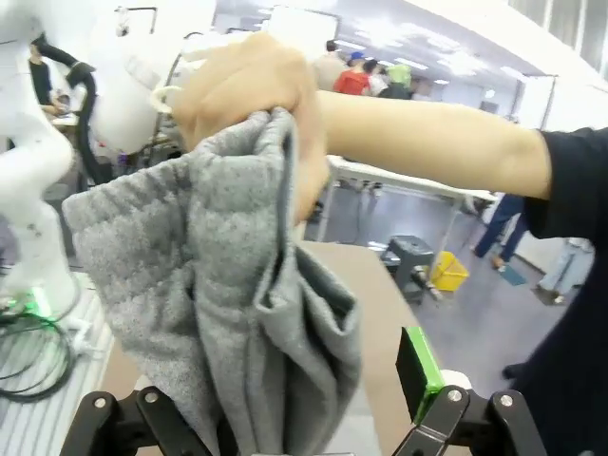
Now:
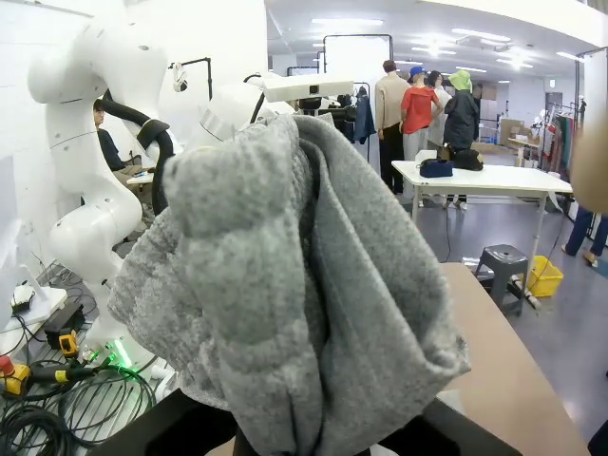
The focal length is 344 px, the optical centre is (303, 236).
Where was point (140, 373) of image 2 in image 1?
[58, 323]
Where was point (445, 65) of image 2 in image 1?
[386, 54]
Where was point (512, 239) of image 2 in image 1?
[421, 232]
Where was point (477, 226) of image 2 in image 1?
[388, 214]
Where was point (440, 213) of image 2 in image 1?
[353, 195]
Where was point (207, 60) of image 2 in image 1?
[154, 9]
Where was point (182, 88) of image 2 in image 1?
[123, 34]
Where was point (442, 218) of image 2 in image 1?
[355, 200]
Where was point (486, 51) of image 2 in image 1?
[431, 51]
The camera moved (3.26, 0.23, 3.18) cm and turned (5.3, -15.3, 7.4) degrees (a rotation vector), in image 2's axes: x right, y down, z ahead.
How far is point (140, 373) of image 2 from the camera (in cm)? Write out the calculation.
Same point in image 1: (58, 323)
Lens distortion: too large to triangulate
Depth by eye ~ 67.7 cm
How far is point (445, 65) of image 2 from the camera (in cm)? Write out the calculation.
Same point in image 1: (386, 54)
Lens distortion: too large to triangulate
Depth by eye ~ 447.1 cm
